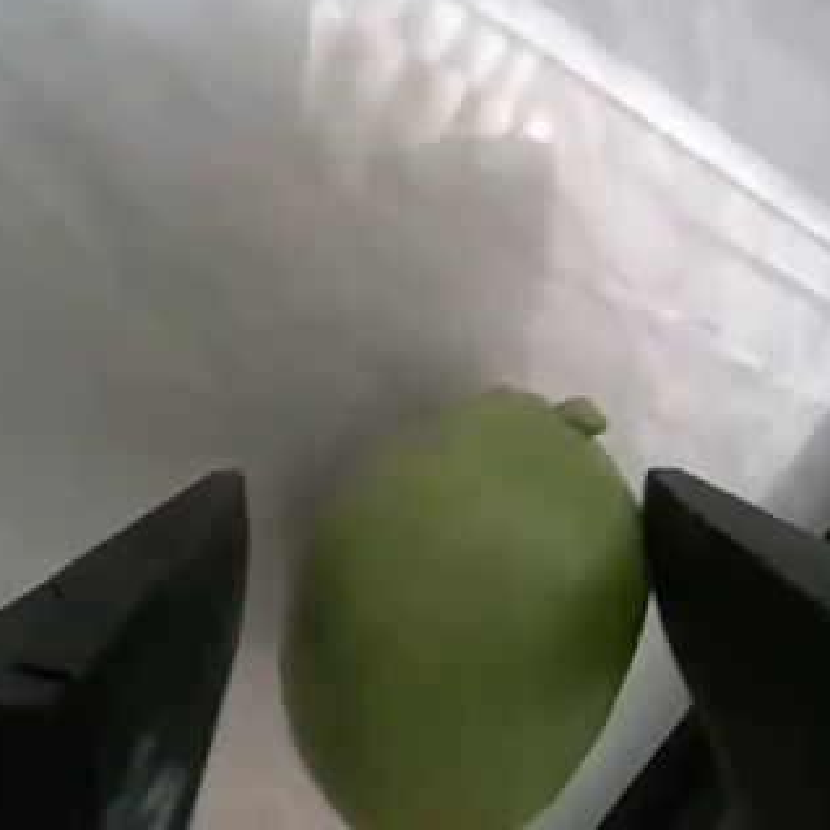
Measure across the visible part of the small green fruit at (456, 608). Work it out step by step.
Physical size ≈ 4.2 cm
Endpoints: (295, 608), (643, 608)
Size in the image = 643 − 295 = 348 px
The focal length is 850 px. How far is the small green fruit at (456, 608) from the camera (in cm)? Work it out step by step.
Depth = focal length × physical size ÷ size in the image = 850 × 4.2 ÷ 348 = 10.3 cm
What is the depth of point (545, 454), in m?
0.101
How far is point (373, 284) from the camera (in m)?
0.120
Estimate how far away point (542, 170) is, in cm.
11.9
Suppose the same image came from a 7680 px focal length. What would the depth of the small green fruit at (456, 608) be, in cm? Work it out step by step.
Depth = focal length × physical size ÷ size in the image = 7680 × 4.2 ÷ 348 = 92.7 cm
